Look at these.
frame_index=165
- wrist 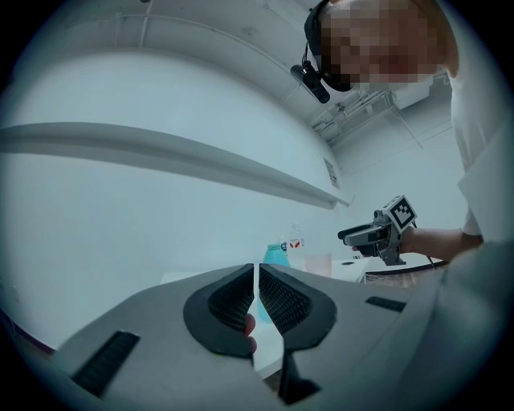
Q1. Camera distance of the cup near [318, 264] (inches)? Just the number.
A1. 12.0

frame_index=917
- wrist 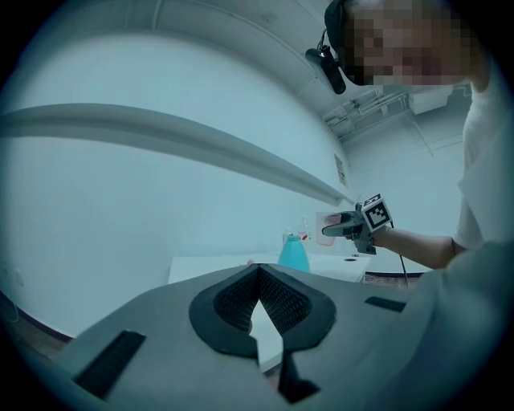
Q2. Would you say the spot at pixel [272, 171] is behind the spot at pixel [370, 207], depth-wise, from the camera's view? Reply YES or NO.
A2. YES

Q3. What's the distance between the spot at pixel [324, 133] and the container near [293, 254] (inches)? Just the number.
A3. 92.2

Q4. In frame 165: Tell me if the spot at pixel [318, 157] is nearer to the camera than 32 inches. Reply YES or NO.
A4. NO

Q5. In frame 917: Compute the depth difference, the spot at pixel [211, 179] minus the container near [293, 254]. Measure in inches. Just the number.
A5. 20.2

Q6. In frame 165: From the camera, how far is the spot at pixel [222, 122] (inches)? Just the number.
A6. 31.6

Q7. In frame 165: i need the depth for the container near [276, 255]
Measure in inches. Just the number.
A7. 8.5

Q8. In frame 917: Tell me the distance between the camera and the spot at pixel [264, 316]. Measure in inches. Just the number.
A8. 6.6

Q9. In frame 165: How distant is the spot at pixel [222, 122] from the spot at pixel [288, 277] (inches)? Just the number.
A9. 41.0

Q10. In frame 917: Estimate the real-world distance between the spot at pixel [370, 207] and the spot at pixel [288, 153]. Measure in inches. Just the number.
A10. 34.9

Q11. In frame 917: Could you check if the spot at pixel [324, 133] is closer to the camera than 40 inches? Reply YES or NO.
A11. NO

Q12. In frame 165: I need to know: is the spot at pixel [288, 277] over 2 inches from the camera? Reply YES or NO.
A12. YES

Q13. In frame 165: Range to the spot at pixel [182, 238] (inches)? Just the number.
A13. 23.7

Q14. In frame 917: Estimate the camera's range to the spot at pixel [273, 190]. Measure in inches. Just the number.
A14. 40.6

